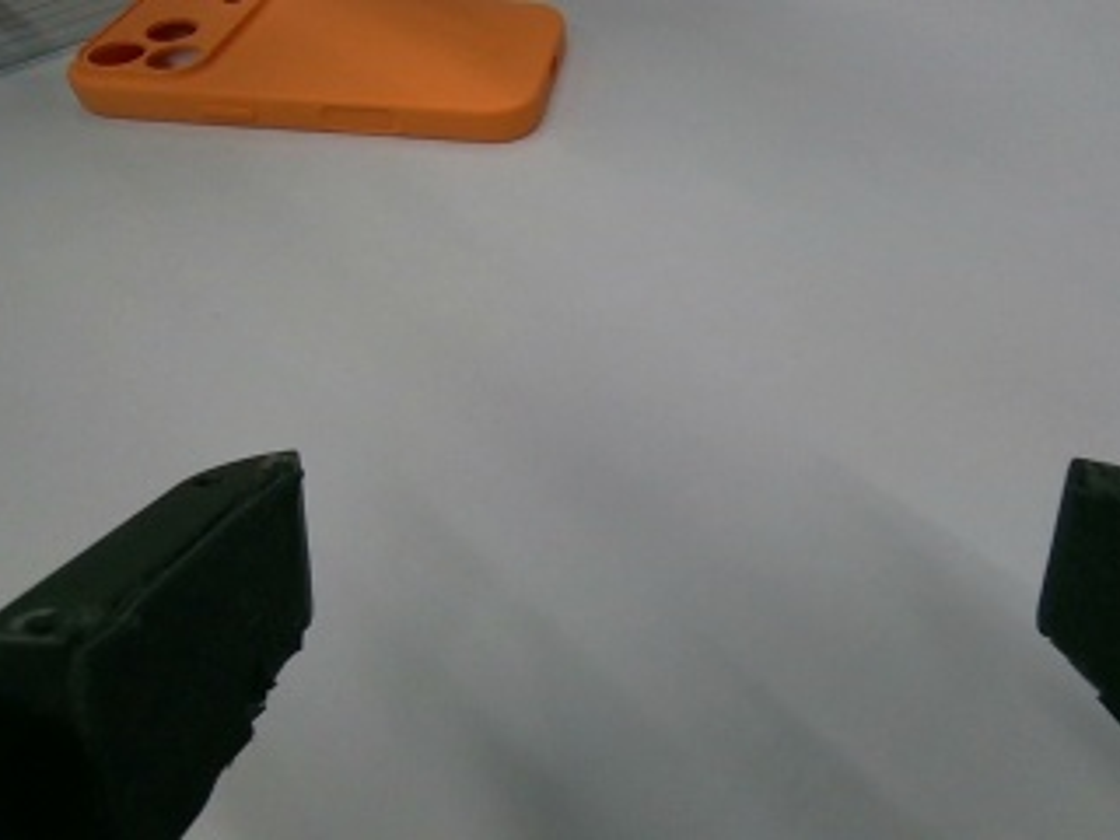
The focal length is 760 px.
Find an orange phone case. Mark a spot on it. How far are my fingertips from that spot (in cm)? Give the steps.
Where the fingertips would meet: pixel (658, 478), depth ≈ 11.2 cm
Orange phone case: pixel (320, 64), depth ≈ 23.8 cm
Ahead = object depth − fingertip depth = 23.8 − 11.2 = 12.6 cm
Right of the fingertips ≈ -9.6 cm
Down from the fingertips ≈ -12.1 cm
Total distance = √(ahead² + right² + down²) = √(12.6² + (-9.6)² + (-12.1)²) = 19.9 cm
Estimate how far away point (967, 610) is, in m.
0.137
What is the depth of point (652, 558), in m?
0.145
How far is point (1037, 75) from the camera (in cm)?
24.7
